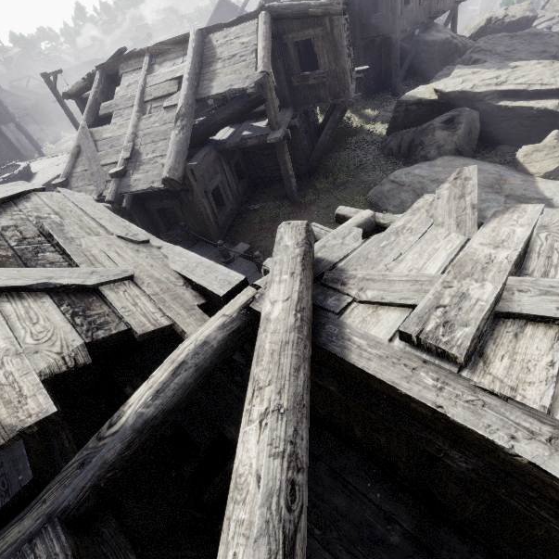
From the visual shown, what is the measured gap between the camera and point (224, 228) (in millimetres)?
11271

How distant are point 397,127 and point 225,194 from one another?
27.4ft

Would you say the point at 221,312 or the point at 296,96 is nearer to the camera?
the point at 221,312

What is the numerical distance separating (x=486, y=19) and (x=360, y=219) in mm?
29704

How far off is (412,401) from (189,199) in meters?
8.94

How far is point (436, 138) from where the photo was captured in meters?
10.6

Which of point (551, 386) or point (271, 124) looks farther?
point (271, 124)

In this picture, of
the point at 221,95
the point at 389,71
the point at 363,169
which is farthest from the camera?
the point at 389,71

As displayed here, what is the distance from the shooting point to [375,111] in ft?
56.0

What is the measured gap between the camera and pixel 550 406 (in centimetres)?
184

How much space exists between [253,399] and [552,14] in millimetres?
43992

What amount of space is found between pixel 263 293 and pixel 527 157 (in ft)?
36.0

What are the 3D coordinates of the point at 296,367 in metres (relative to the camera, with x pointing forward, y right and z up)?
(2.06, 0.11, -0.61)

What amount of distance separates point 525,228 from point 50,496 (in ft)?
16.7

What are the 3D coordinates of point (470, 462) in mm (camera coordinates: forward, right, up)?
(2154, 1374, -1315)

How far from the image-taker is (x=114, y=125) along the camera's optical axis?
10342 mm

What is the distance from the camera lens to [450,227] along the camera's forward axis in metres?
3.77

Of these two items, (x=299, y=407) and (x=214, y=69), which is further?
(x=214, y=69)

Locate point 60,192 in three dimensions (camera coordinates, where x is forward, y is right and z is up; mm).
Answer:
(5350, -3973, 1581)

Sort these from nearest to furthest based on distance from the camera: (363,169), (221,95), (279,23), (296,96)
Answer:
1. (221,95)
2. (279,23)
3. (296,96)
4. (363,169)

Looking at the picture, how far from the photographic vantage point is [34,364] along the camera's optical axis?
2232mm

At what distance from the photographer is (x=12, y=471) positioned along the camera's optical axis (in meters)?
2.39

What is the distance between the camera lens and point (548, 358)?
6.92 ft
